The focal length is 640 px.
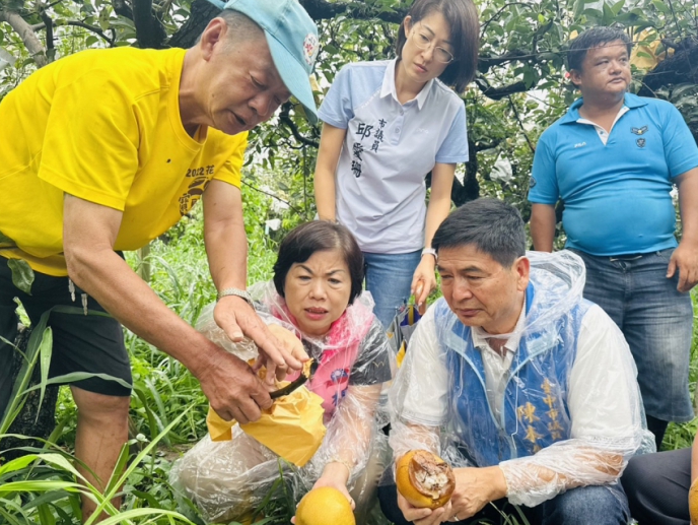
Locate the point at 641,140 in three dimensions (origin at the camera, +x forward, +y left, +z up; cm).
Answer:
(286, -130, 54)

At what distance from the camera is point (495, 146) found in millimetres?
4502

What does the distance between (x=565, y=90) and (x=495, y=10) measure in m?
0.62

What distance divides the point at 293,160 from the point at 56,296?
327cm

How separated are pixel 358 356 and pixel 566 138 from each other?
1506mm

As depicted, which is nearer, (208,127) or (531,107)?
(208,127)

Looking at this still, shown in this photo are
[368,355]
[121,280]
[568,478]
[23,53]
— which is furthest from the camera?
[23,53]

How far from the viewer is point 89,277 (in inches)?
61.3

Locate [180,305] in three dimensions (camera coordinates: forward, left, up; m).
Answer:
(3.85, 1.01, -0.26)

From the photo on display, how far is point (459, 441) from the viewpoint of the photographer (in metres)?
2.25

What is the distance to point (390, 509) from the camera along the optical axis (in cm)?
214

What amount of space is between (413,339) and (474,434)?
38cm

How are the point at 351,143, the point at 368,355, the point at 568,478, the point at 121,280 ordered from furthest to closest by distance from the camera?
the point at 351,143 > the point at 368,355 > the point at 568,478 > the point at 121,280

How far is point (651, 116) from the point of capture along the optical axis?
9.49 ft

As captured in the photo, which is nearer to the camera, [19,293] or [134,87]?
[134,87]

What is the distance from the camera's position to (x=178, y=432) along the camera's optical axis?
116 inches

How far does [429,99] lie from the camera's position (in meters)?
2.79

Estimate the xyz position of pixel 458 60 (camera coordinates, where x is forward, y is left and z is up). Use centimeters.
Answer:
(269, -45, 84)

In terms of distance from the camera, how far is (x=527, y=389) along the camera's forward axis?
203 centimetres

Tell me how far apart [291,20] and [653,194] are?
6.35 feet

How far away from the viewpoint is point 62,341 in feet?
6.86

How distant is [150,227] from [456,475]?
3.84ft

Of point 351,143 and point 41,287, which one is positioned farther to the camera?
point 351,143
